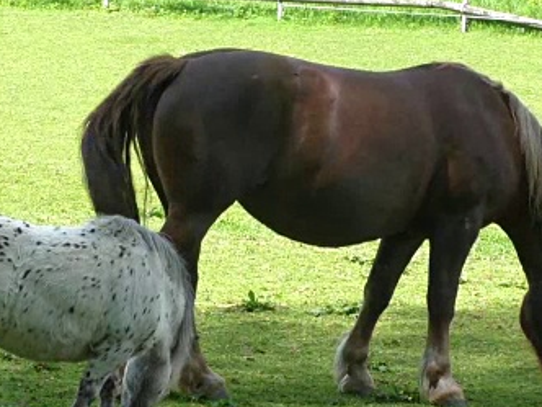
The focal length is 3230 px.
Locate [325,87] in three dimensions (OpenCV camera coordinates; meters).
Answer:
(0.27, -0.57, 15.90)

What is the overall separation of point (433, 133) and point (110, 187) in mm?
2055

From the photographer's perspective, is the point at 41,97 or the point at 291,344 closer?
the point at 291,344

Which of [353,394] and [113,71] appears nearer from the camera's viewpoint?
[353,394]

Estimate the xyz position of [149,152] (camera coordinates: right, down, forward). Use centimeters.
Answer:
(-58, -24, 1540)

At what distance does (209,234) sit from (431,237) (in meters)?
9.37

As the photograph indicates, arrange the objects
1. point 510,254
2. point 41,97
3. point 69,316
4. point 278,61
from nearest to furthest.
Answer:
point 69,316
point 278,61
point 510,254
point 41,97

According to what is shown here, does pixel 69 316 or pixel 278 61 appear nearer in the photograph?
pixel 69 316

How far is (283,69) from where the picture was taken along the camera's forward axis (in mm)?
15744

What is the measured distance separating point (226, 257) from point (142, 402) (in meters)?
10.7

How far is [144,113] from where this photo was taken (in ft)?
50.0

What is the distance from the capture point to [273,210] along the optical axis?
625 inches

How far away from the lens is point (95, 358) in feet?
43.1

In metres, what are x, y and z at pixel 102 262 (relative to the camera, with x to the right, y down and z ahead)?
(-0.69, 0.24, 13.11)

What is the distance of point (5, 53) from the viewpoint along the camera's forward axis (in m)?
43.9

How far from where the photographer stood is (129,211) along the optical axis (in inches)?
586

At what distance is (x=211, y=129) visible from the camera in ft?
49.5

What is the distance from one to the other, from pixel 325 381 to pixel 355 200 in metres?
1.48

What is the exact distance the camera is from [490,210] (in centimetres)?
1658

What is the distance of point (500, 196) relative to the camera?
16473 mm

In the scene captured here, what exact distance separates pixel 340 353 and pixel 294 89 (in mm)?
1668

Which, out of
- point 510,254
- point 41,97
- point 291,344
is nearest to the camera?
point 291,344

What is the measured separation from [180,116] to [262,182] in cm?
72
